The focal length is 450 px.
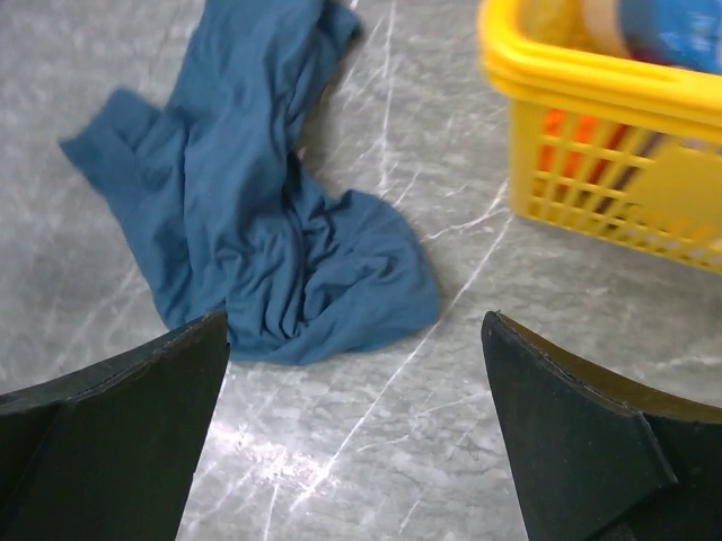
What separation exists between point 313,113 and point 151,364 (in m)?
0.409

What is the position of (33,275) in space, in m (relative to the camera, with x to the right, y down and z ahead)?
(-0.370, 0.008, 0.481)

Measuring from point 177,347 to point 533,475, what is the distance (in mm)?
92

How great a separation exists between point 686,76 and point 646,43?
0.137 metres

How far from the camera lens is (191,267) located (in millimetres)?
438

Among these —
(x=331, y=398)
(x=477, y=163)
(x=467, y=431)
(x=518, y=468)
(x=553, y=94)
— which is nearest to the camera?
(x=518, y=468)

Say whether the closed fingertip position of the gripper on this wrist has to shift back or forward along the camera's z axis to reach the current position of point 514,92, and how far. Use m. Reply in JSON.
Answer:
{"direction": "forward", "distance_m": 0.038}

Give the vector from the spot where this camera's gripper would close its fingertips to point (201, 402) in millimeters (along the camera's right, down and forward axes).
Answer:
(-43, 20, -22)

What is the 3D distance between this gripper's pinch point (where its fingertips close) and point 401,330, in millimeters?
220

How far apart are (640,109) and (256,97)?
1.126 ft

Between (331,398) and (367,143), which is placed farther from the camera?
(367,143)

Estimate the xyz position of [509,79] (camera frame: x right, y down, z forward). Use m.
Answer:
(0.057, -0.078, 0.181)

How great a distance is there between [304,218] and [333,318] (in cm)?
10.5

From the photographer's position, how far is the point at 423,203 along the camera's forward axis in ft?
1.372

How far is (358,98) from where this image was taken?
18.05 inches

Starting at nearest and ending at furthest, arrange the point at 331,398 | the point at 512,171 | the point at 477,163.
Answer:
the point at 512,171, the point at 331,398, the point at 477,163

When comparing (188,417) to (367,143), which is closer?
(188,417)

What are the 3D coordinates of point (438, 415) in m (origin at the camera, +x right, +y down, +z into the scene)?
(0.057, 0.123, 0.370)

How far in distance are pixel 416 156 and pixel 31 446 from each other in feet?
1.320

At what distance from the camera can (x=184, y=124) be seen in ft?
1.560

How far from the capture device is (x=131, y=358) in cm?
10.1

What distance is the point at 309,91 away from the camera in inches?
17.28

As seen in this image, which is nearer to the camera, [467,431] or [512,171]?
[512,171]

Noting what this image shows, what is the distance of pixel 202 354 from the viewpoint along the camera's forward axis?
0.127 m

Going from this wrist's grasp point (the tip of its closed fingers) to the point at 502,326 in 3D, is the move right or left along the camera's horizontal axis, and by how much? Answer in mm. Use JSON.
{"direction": "right", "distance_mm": 45}

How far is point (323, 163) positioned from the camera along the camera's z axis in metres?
0.448

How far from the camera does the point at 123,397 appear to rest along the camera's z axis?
0.088 metres
